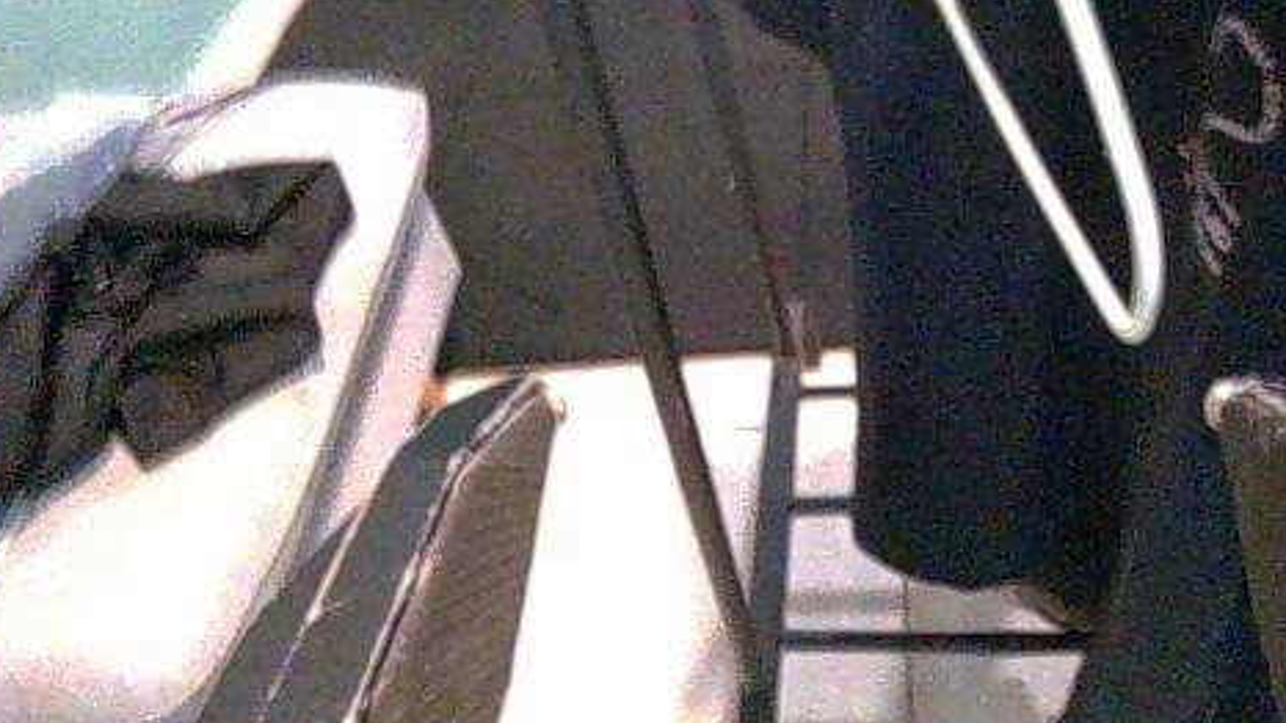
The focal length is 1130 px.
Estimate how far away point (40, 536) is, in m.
0.66
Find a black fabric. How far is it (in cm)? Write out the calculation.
Location: (158, 307)
Edges: (47, 240), (184, 441)
Size in the image = √((184 − 47)² + (441 − 240)²) = 243 px
Real size ≈ 14.4 cm
Depth = focal length × real size ÷ size in the image = 1130 × 14.4 ÷ 243 = 67.0 cm
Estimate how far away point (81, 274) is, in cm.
68.5
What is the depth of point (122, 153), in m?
0.82
